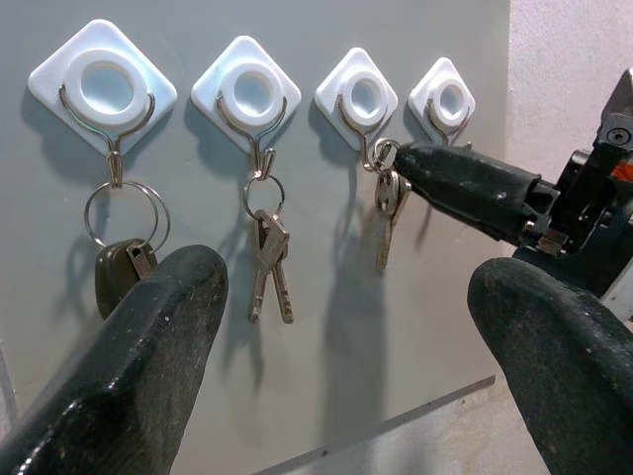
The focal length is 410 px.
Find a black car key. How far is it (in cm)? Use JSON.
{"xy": [124, 262], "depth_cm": 15.5}
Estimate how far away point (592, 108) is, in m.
0.33
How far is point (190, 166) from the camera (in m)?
0.18
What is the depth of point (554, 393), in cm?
7.1
